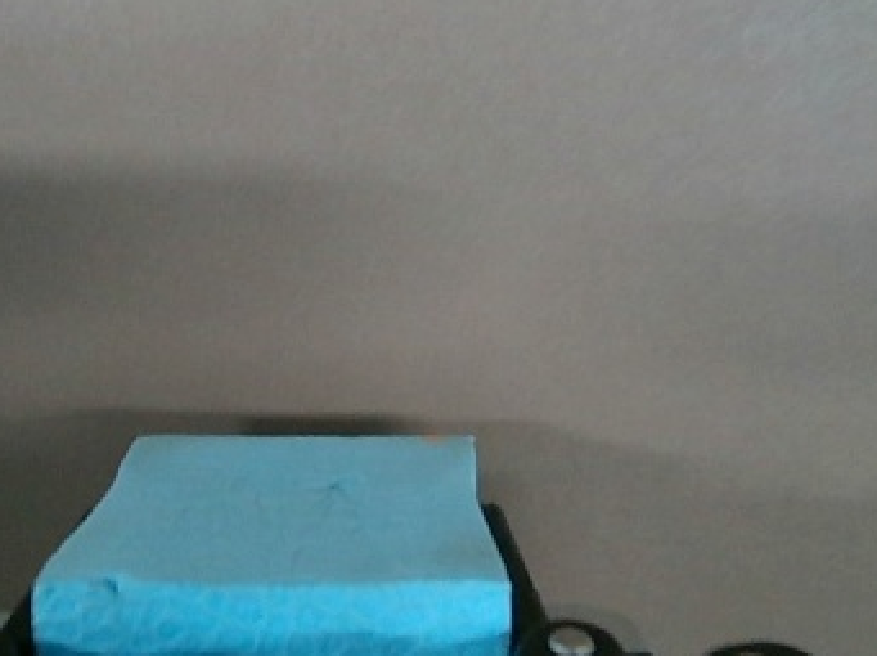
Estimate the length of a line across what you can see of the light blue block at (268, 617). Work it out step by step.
Physical span ≈ 5.6 cm
Edge pixels: (34, 617), (510, 617)
Span in pixels = 510 - 34 = 476 px
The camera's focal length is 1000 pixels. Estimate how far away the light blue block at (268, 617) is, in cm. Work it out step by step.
Distance = focal length * physical span / span in pixels = 1000 * 5.6 / 476 = 11.8 cm
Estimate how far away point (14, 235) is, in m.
0.191
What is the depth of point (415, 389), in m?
0.188
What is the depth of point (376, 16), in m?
0.182
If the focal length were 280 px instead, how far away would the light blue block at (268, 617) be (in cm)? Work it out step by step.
Distance = focal length * physical span / span in pixels = 280 * 5.6 / 476 = 3.3 cm
